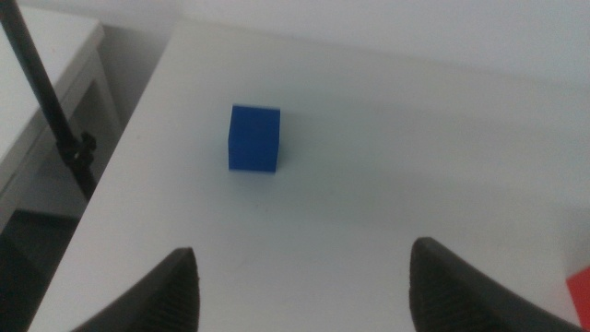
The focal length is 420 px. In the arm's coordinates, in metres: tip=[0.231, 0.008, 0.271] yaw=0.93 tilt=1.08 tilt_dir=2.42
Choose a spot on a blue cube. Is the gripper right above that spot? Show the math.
Blue cube: at (254, 125)
Where the gripper would land: below the picture
Gap right in the picture ≈ -0.019 m
Gap up in the picture ≈ 0.246 m
Picture right, in the arm's axes = (cos(yaw), sin(yaw)) = (cos(0.93), sin(0.93)) = (0.598, 0.802)
Picture up, in the arm's axes = (-sin(yaw), cos(yaw)) = (-0.802, 0.598)
Move = gap right · picture right + gap up · picture up = -0.019 · (0.598, 0.802) + 0.246 · (-0.802, 0.598) = (-0.209, 0.132) m
New position = tip + move = (0.231, 0.008) + (-0.209, 0.132) = (0.022, 0.140) m
Distance to move = √((-0.209)² + 0.132²) = 0.247 m
Lined up (within 0.02 m)? 0.247 ≥ 0.02, so no
